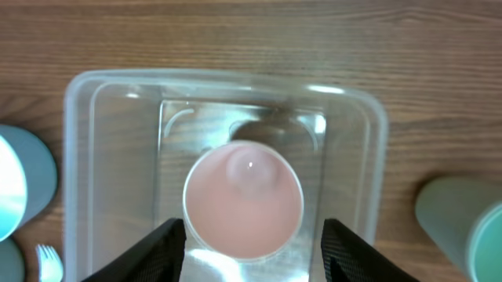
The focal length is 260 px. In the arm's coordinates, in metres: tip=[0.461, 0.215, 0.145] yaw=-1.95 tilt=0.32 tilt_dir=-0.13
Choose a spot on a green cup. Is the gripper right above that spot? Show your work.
Green cup: at (459, 202)
Where the gripper would land: (262, 158)
Offset right in the picture ~ 0.138 m
Offset up in the picture ~ -0.016 m
Picture right, in the arm's axes = (cos(yaw), sin(yaw)) = (cos(-1.95), sin(-1.95)) = (-0.370, -0.929)
Picture up, in the arm's axes = (-sin(yaw), cos(yaw)) = (0.929, -0.370)
Move = offset right * picture right + offset up * picture up = 0.138 * (-0.370, -0.929) + (-0.016) * (0.929, -0.370) = (-0.066, -0.122) m
Goal = tip + move = (0.461, 0.215) + (-0.066, -0.122) = (0.395, 0.093) m
Distance to move = sqrt((-0.066)**2 + (-0.122)**2) = 0.139 m
Lined up (within 0.02 m)? 0.139 >= 0.02, so no
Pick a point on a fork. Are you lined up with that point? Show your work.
Fork: at (49, 261)
Where the gripper would land: (262, 158)
Offset right in the picture ~ -0.234 m
Offset up in the picture ~ -0.121 m
Picture right, in the arm's axes = (cos(yaw), sin(yaw)) = (cos(-1.95), sin(-1.95)) = (-0.370, -0.929)
Picture up, in the arm's axes = (-sin(yaw), cos(yaw)) = (0.929, -0.370)
Move = offset right * picture right + offset up * picture up = -0.234 * (-0.370, -0.929) + (-0.121) * (0.929, -0.370) = (-0.026, 0.262) m
Goal = tip + move = (0.461, 0.215) + (-0.026, 0.262) = (0.435, 0.477) m
Distance to move = sqrt((-0.026)**2 + 0.262**2) = 0.263 m
Lined up (within 0.02 m)? 0.263 >= 0.02, so no
